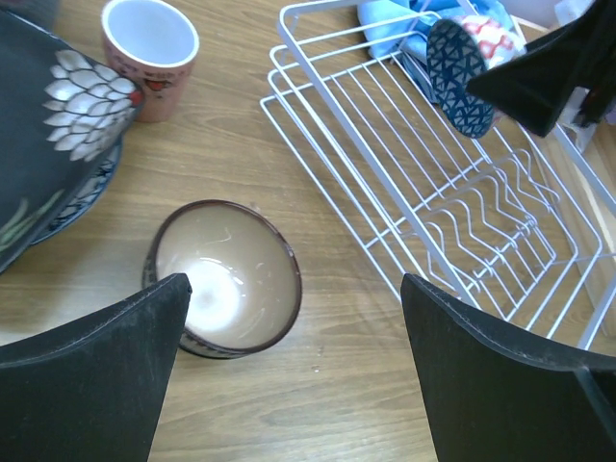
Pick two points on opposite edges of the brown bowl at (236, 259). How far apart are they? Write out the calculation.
True size ≈ 10.9 cm
Opposite edges: (181, 208), (266, 348)
Size in the image = √((266 - 181)² + (348 - 208)²) = 164 px
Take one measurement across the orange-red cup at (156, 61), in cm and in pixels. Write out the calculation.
True size ≈ 6.3 cm
Opposite edges: (107, 61), (193, 61)
Size in the image = 193 - 107 = 86 px
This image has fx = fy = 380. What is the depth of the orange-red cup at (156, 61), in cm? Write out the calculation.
Depth = focal length · true size / size in the image = 380 · 6.3 / 86 = 27.8 cm
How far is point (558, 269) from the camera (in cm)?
55.1
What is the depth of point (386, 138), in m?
0.489
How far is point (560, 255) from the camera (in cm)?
56.4
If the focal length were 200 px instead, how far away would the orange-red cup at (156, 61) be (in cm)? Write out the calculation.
Depth = focal length · true size / size in the image = 200 · 6.3 / 86 = 14.7 cm
